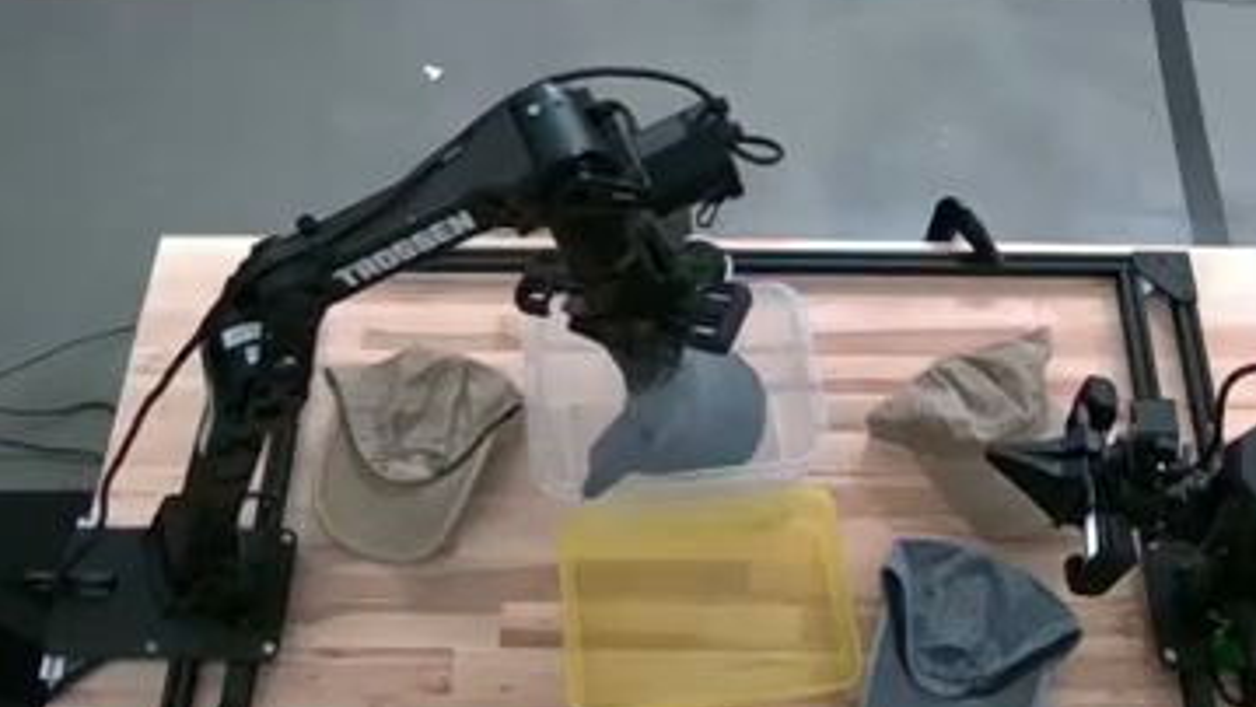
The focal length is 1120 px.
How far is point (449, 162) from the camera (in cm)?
68.3
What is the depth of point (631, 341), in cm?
89.2
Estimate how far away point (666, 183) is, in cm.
73.1
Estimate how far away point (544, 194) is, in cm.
67.2
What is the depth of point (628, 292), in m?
0.792
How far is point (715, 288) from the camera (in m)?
0.802
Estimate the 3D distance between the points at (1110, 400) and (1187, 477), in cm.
11.6
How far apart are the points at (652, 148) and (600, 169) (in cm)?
5.1
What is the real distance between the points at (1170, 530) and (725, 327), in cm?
38.1
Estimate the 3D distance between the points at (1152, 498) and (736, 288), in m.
0.352
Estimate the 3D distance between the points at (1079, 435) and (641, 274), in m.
0.364
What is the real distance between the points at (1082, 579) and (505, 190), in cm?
49.4
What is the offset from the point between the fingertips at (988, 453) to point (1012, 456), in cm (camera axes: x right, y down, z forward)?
1.7, 0.3, -0.9
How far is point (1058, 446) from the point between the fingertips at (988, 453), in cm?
5.5
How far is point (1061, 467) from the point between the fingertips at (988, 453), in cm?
5.6
